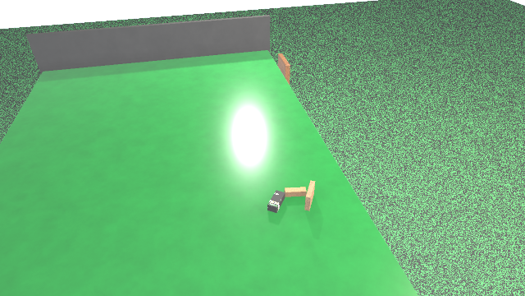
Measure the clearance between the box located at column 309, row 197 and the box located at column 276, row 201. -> approx. 6.2 centimetres
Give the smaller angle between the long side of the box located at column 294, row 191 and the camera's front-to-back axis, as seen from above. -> approx. 88°
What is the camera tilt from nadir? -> approx. 54°
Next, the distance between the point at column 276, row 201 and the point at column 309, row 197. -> approx. 9.3 centimetres
